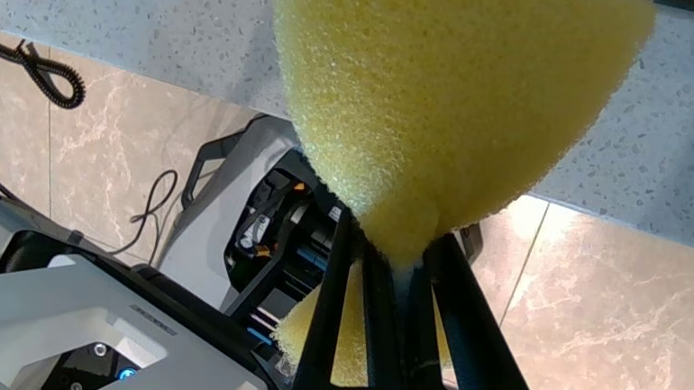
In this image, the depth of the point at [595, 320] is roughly 119 cm.
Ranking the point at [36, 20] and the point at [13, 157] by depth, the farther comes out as the point at [13, 157].
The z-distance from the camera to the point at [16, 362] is 33 cm.
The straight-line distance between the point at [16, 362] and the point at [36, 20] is 21 cm.
